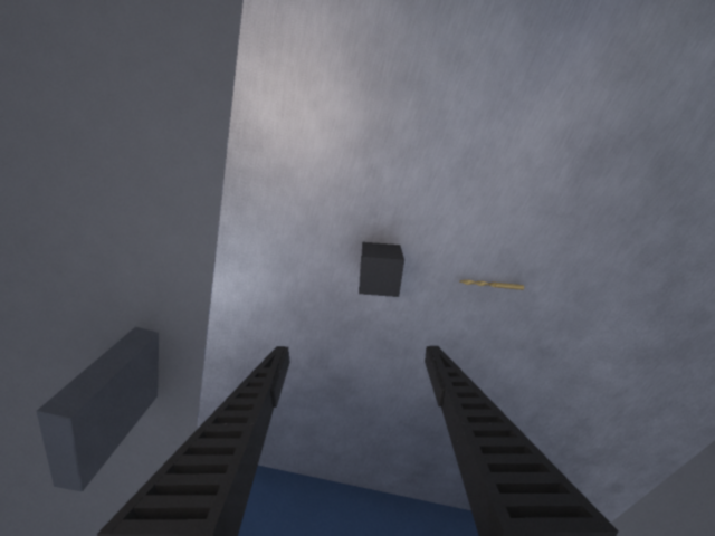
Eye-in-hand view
distance from the surface at (400, 240) to the cube at (381, 269) is roughly 5.6 cm
The estimated depth of the surface at (356, 241) from the camera is 36.3 cm.
The depth of the surface at (120, 439) is 138.4 cm.
The cube at (381, 269) sits 32.6 cm from the camera.
The photo places the surface at (661, 409) at a depth of 46.5 cm.
Compared with the surface at (625, 84), the surface at (242, 321) is farther from the lens by 13.1 cm.
The surface at (451, 323) is at a depth of 40.9 cm.
